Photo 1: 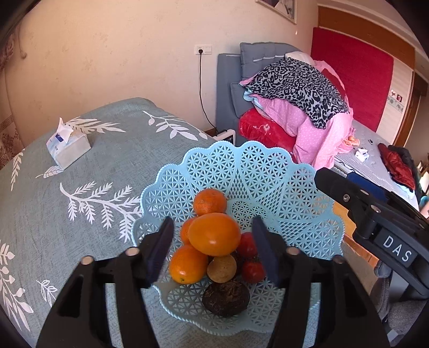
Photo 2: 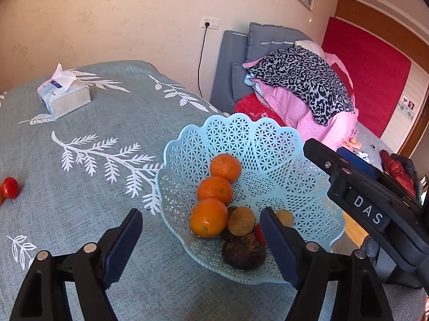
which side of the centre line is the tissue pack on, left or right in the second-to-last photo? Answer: left
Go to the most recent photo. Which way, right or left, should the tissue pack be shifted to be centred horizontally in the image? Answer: right
